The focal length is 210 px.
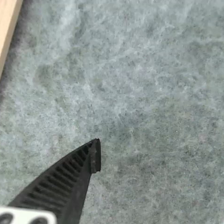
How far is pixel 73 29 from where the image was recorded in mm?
124

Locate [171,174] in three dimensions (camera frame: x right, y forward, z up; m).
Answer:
(0.041, 0.144, -0.043)

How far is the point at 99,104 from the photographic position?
0.132 metres

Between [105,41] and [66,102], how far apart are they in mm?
44

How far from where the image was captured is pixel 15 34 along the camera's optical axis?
0.396 feet

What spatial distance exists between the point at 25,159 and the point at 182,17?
13.1cm

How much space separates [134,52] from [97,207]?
10.2 cm

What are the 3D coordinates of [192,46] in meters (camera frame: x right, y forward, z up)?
(0.052, 0.135, 0.042)

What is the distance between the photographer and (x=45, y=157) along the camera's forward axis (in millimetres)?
131

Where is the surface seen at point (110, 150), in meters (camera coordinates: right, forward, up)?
(-0.001, 0.136, -0.025)

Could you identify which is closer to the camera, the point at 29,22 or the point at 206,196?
the point at 29,22

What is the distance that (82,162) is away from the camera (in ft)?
0.352

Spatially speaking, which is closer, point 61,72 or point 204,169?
point 61,72

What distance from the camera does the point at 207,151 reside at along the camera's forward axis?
0.478ft

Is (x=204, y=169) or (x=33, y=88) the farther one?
(x=204, y=169)

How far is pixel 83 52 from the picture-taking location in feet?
0.416

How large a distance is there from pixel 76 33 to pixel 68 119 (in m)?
0.051

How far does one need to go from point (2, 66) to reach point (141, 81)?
0.081m

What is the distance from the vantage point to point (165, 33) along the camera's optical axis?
13.2 cm

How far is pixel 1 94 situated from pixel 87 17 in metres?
0.068

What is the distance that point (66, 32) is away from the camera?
124mm
